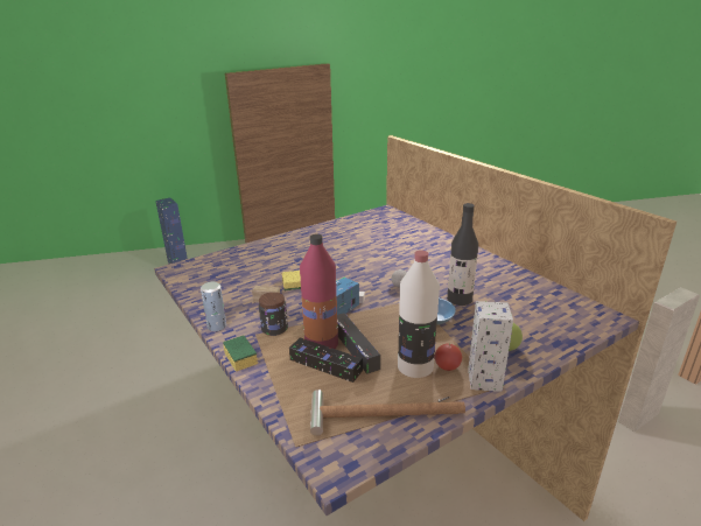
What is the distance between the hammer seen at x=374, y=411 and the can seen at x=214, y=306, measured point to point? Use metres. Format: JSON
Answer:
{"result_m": 0.54}
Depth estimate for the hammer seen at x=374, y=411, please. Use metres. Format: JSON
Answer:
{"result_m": 1.09}
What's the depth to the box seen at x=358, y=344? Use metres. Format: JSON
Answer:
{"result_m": 1.26}
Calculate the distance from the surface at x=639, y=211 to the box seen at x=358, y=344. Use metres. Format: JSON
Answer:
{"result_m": 0.82}
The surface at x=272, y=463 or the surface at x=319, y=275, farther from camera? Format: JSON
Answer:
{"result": "surface at x=272, y=463"}
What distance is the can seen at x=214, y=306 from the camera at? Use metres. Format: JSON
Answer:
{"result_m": 1.36}
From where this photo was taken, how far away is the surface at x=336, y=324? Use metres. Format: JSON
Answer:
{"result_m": 1.30}
